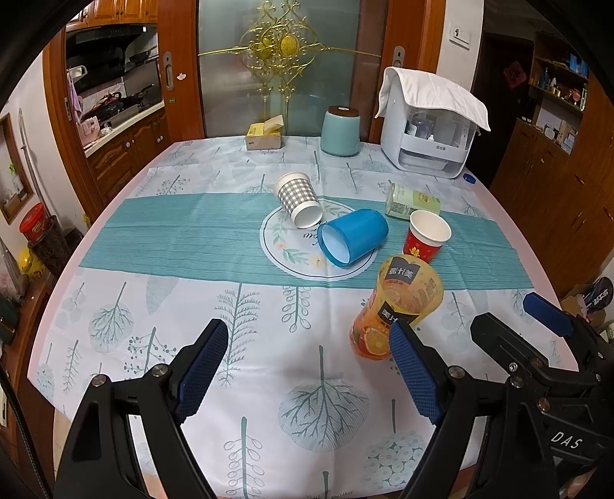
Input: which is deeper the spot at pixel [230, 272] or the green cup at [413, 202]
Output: the green cup at [413, 202]
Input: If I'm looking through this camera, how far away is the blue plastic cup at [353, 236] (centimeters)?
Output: 32.3cm
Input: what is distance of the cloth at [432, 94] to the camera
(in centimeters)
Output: 40.6cm
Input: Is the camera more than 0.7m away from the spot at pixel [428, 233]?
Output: no
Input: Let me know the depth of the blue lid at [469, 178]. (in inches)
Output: 24.6in
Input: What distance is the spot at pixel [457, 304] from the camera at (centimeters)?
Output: 31.7cm
